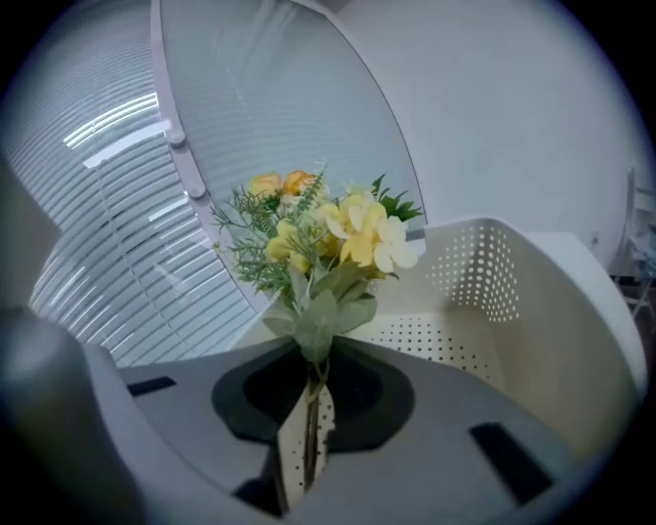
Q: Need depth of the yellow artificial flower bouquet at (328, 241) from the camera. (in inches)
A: 4.0 inches
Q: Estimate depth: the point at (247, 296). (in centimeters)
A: 26.9 centimeters
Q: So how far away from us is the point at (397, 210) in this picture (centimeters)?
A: 37.7 centimeters
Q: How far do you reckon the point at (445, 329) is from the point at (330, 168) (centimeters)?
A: 45.9 centimeters
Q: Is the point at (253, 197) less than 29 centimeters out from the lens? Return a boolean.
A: True
